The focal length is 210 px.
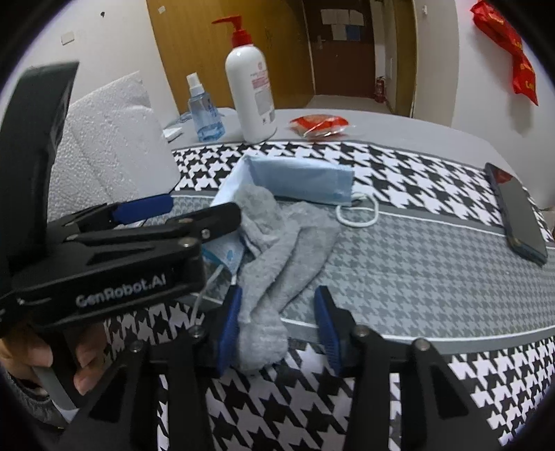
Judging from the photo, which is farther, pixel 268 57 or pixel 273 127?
pixel 268 57

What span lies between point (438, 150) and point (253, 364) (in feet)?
1.121

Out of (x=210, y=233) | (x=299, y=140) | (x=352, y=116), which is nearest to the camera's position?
(x=210, y=233)

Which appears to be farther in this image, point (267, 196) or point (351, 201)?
point (351, 201)

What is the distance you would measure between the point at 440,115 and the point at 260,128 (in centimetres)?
133.8

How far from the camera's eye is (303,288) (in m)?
0.137

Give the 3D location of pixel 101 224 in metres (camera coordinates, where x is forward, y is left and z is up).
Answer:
(0.110, 0.122, 0.008)

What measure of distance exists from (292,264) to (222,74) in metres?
1.439

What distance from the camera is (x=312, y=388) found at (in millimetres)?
94

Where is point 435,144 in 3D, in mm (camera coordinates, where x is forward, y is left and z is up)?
(237, -242, 140)

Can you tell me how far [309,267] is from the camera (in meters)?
0.135

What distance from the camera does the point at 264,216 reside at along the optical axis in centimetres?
14.5

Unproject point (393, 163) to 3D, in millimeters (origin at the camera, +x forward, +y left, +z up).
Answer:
(214, -137, 85)

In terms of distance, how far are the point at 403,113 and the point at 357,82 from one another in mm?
1310

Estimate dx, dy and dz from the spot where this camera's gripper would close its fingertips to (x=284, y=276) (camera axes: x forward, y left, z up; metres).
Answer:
(0.002, -0.003, 0.011)

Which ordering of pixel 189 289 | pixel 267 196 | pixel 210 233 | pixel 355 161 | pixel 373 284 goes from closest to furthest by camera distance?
pixel 189 289, pixel 210 233, pixel 373 284, pixel 267 196, pixel 355 161

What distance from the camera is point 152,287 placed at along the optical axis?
0.065 m

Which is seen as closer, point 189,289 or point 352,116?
point 189,289

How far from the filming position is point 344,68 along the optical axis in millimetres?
2528

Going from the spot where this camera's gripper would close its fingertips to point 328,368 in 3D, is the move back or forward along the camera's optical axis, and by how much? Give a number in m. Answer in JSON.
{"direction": "back", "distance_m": 0.029}

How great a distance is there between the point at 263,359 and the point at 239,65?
298 mm

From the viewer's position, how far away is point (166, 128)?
126.7cm

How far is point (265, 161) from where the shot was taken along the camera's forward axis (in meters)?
0.163

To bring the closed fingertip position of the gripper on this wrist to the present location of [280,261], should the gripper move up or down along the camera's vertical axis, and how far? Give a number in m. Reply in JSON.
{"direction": "up", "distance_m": 0.022}

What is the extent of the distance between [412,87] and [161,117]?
8.312 ft

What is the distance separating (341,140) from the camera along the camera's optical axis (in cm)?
26.0

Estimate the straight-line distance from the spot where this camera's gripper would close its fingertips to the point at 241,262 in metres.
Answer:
0.038
